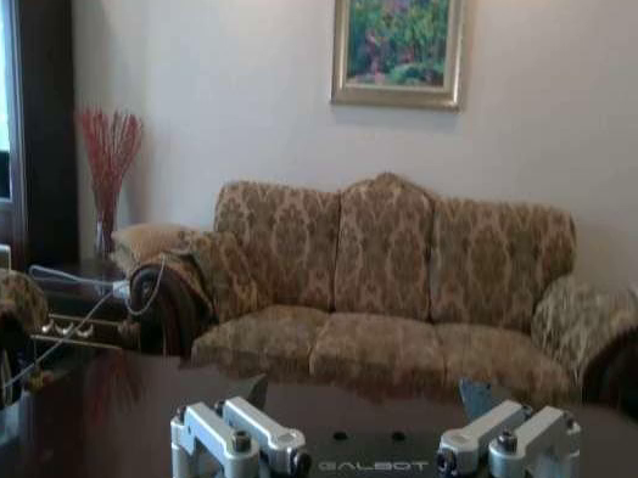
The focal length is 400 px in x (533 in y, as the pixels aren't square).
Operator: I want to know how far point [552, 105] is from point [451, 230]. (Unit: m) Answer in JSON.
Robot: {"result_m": 0.91}
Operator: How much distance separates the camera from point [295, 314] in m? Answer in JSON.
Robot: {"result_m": 2.09}
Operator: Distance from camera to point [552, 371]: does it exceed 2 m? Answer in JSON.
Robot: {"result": false}
